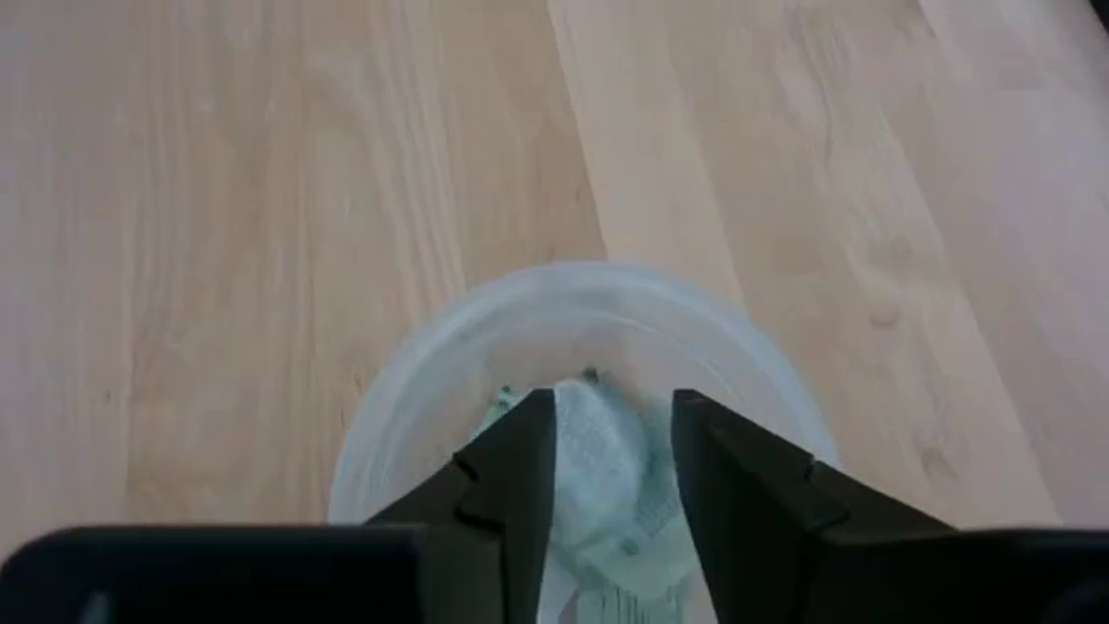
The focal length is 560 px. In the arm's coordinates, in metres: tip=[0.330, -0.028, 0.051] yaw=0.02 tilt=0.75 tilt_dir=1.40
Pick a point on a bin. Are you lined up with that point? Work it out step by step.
Bin: pixel (416, 399)
Where the gripper would land if lowered straight down: (574, 438)
Error right in the picture ≈ -0.041 m
Error up in the picture ≈ 0.012 m
Picture right, in the arm's axes = (cos(yaw), sin(yaw)) = (cos(0.02), sin(0.02)) = (1.000, 0.020)
Picture up, in the arm's axes = (-sin(yaw), cos(yaw)) = (-0.020, 1.000)
Move = error right × picture right + error up × picture up = -0.041 × (1.000, 0.020) + 0.012 × (-0.020, 1.000) = (-0.041, 0.011) m
Target = tip + move = (0.330, -0.028) + (-0.041, 0.011) = (0.289, -0.017) m
Length of the move = √((-0.041)² + 0.011²) = 0.042 m
Lined up (within 0.02 m)? 0.042 ≥ 0.02, so no
